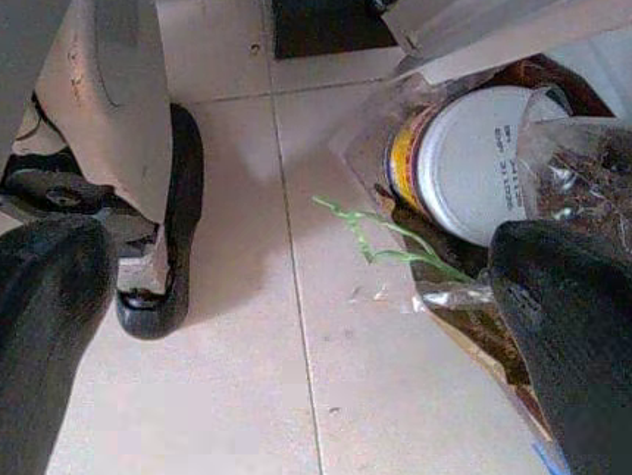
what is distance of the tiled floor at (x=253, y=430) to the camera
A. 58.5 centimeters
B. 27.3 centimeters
A
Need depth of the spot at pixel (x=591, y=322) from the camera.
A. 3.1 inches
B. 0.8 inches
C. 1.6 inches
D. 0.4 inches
A
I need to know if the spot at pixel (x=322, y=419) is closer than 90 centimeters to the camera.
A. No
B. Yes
B
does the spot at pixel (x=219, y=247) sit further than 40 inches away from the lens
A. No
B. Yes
A
